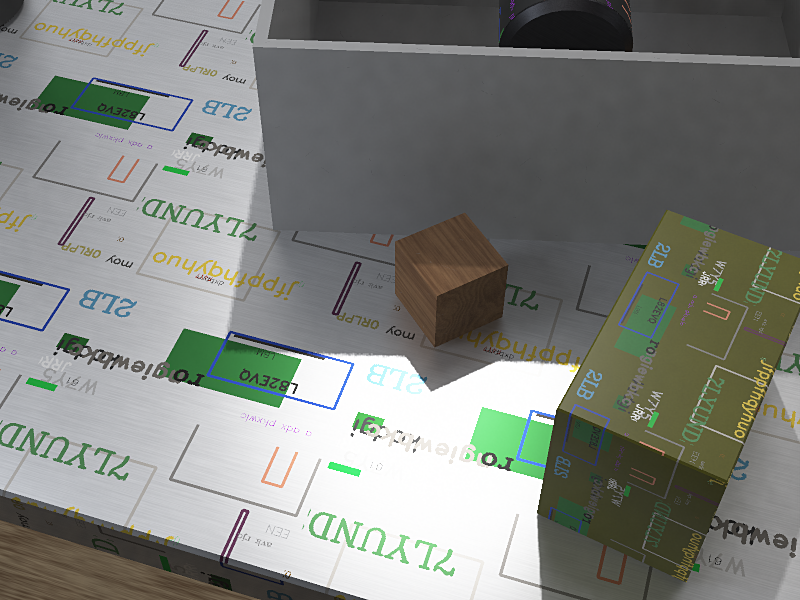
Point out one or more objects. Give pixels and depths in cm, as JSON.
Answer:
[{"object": "box", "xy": [670, 393], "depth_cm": 45.9}]

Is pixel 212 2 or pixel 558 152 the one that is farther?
pixel 212 2

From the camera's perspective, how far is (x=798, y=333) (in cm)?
58.2

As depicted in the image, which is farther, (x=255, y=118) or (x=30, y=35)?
(x=30, y=35)

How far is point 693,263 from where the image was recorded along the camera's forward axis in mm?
502

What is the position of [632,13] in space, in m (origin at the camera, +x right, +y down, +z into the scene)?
(0.145, -0.178, 0.739)

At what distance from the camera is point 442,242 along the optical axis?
0.566m

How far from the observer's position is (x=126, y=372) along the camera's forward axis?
1.852ft

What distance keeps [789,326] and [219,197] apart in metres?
0.307

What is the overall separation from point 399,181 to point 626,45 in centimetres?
12.9

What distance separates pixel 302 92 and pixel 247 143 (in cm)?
12.3

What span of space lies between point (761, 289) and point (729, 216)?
114mm

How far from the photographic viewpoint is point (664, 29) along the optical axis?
729mm

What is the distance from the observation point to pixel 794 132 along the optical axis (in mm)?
554

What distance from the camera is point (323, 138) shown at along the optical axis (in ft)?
1.878

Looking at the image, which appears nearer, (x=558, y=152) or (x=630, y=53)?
(x=630, y=53)

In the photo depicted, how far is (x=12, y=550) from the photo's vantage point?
3.964 ft

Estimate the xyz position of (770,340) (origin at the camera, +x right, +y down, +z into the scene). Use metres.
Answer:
(0.149, 0.016, 0.476)
